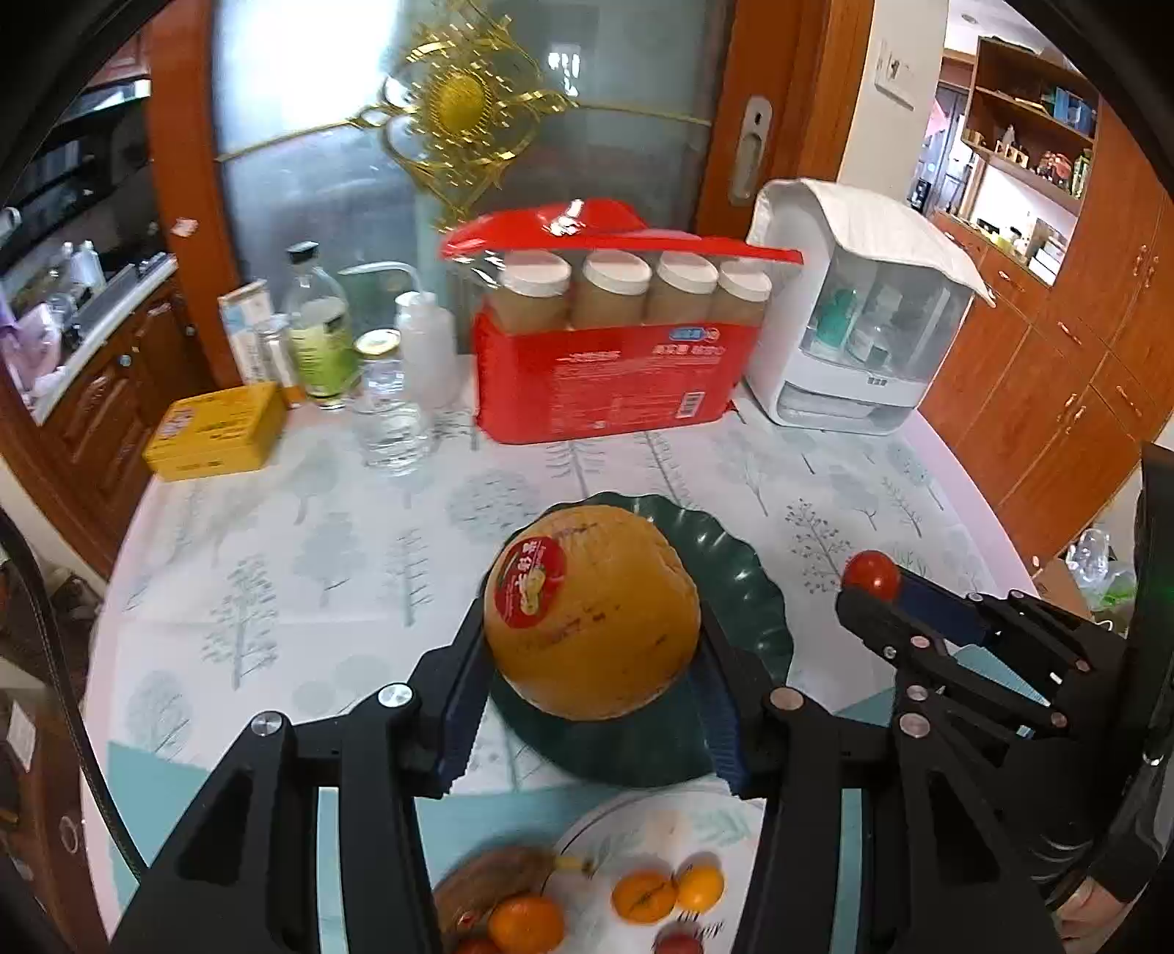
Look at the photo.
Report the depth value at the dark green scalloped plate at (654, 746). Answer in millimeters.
roughly 277 mm
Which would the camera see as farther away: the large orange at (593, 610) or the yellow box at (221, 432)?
the yellow box
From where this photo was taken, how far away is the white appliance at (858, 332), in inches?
roughly 17.2 in
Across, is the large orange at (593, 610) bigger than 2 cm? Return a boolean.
true
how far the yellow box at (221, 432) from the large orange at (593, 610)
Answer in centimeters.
roughly 50.1 cm
